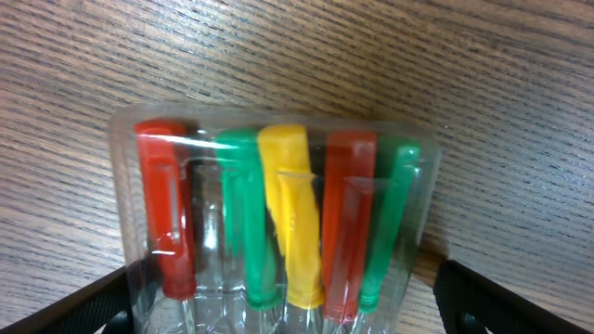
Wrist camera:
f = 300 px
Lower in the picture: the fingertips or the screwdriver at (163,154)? the fingertips
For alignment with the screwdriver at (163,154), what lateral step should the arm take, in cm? 2.9 centimeters left
